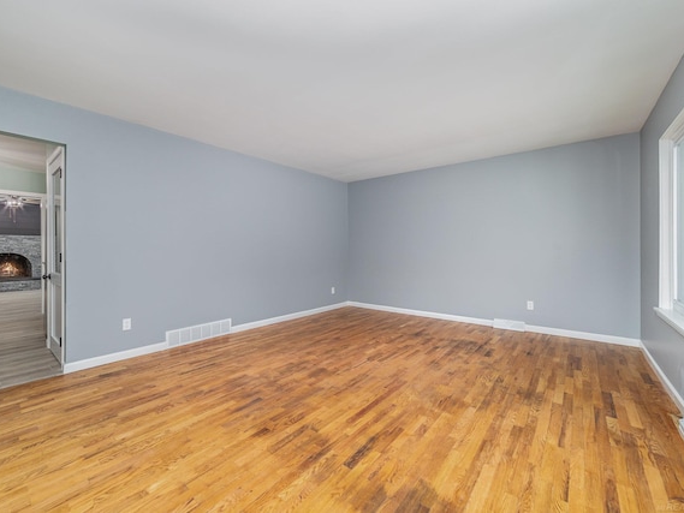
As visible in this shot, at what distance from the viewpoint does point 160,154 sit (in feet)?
11.4

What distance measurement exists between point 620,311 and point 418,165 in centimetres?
326

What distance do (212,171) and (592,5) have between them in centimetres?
383

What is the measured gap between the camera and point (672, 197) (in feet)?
8.54

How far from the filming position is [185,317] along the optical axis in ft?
12.2

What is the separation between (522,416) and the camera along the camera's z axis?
6.89 feet

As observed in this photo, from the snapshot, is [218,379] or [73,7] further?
[218,379]

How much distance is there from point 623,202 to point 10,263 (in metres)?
13.0

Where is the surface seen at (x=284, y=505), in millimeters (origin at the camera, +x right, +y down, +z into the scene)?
(-259, 1113, 1354)

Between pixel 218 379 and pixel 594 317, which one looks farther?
pixel 594 317

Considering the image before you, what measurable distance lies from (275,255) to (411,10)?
368 cm

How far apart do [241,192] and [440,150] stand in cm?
285

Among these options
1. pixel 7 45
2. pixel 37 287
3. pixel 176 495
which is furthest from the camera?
pixel 37 287

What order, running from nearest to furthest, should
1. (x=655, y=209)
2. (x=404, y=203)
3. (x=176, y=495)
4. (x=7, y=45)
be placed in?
1. (x=176, y=495)
2. (x=7, y=45)
3. (x=655, y=209)
4. (x=404, y=203)

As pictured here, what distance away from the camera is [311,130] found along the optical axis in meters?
3.47

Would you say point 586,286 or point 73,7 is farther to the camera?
point 586,286

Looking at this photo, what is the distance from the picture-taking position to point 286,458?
5.48 feet

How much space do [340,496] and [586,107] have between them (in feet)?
12.3

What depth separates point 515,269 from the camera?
4352 mm

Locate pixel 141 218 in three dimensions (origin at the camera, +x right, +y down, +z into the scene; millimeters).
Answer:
(-2211, -423, 3322)

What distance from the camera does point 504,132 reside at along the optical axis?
11.5ft

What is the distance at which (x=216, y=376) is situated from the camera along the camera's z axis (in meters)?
2.77

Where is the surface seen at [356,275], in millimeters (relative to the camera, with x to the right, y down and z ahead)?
(289, 388, 6119)
